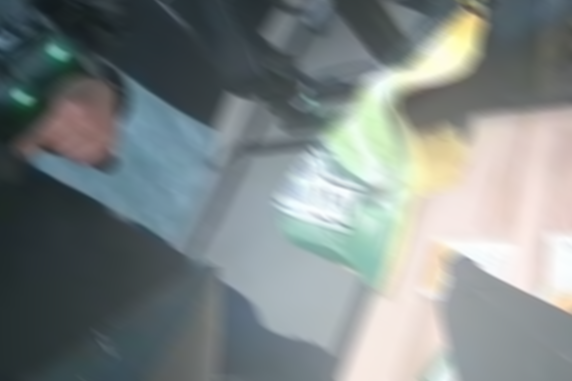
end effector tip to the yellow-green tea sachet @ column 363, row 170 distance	1.0 inches
